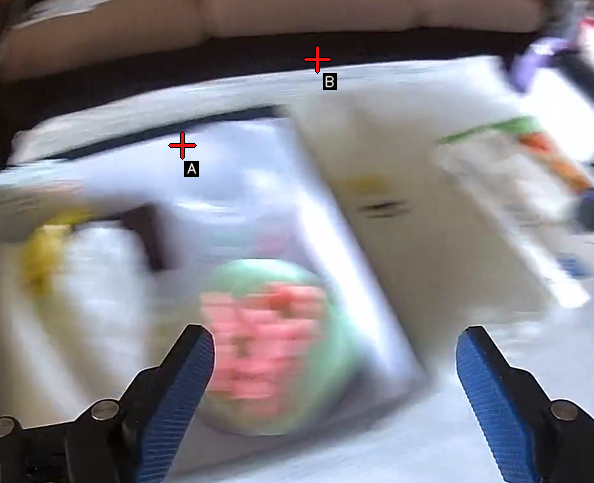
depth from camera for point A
approx. 33.8 cm
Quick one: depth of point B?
approx. 102.5 cm
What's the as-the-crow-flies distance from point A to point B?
approx. 82.7 cm
